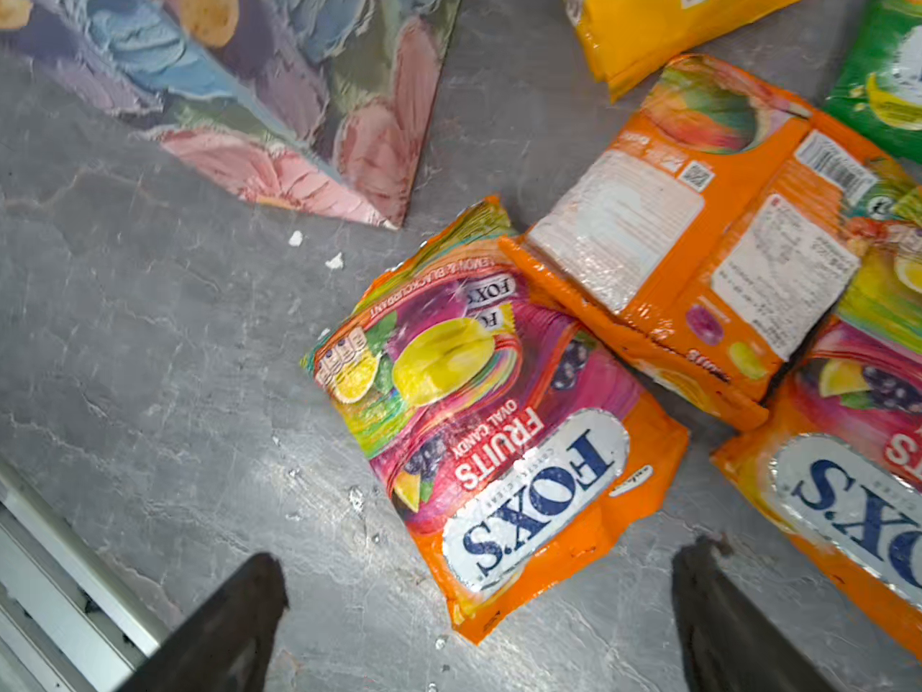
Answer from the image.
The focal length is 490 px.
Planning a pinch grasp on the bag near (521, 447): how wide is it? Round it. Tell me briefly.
The bag near (521, 447) has a width of 16 centimeters.

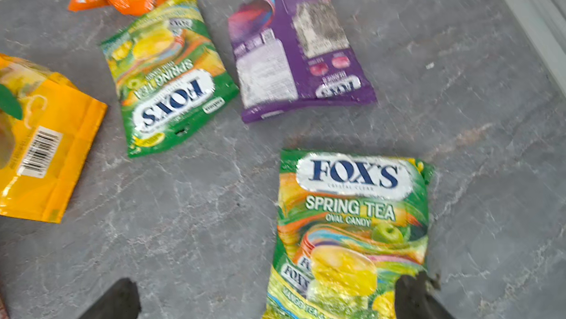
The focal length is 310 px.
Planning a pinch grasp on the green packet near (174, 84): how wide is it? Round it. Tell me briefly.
The green packet near (174, 84) has a width of 12 centimeters.

